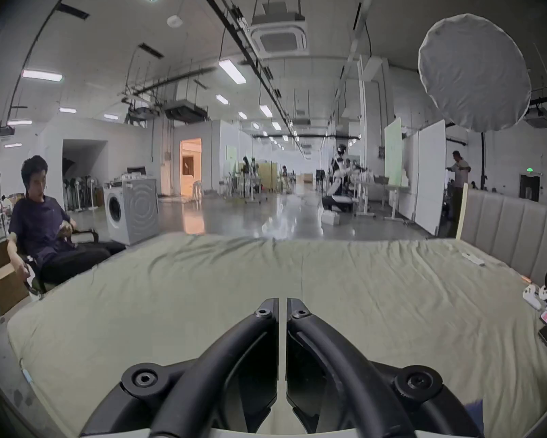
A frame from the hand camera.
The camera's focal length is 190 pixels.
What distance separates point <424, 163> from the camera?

2.55 meters

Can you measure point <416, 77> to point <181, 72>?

8.26 meters

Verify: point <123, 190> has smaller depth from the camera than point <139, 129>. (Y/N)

Y

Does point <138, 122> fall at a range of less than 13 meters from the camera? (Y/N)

Y

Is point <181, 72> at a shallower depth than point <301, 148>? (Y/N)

Y

